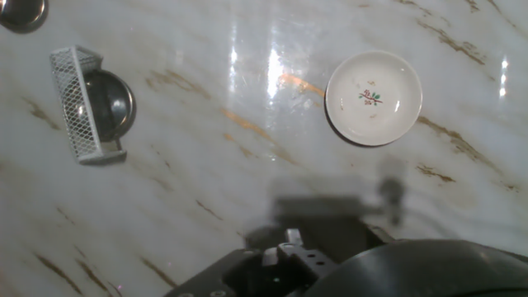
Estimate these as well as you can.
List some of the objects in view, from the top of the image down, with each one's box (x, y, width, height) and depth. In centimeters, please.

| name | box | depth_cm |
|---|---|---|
| white metal mesh basket | [50, 45, 76, 119] | 36.5 |
| white bowl | [325, 51, 97, 95] | 41.4 |
| shiny metal bowl | [84, 70, 51, 72] | 42.4 |

